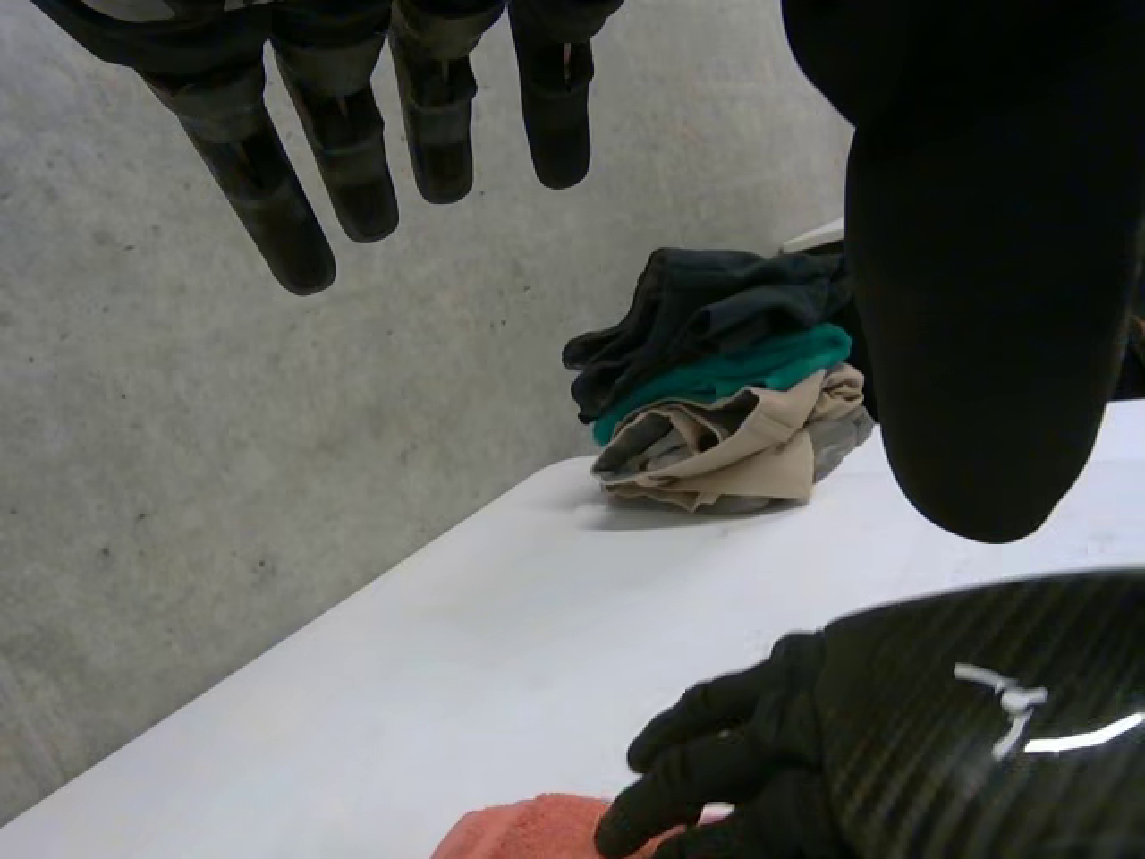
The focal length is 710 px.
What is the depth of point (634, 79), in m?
1.275
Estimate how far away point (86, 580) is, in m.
0.573
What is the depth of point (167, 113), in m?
0.653
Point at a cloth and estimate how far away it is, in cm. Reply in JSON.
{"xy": [702, 303], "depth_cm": 57.7}
